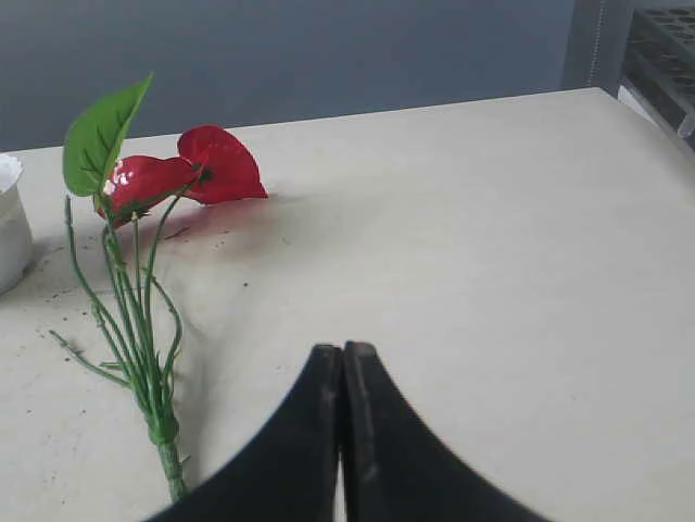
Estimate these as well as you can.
(1) Relative to the hand, does the flower @ (230,178) fall on the left or right?
Solution: Left
(2) Determine if the end effector, advanced 90 cm along its pointing direction, would still be short of the flower @ (230,178).
Solution: Nope
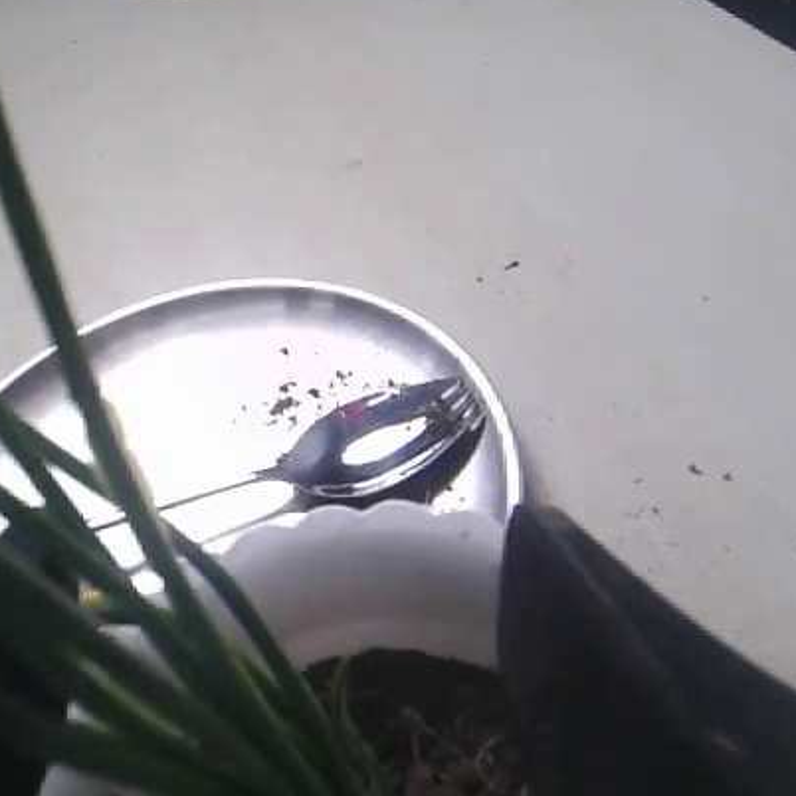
(3) Relative to the hand, does the soil fall on the left or right?
Solution: Right
(4) Determine if the end effector, advanced 9.7 cm along its pointing direction, would still be short of the soil.
Solution: Nope
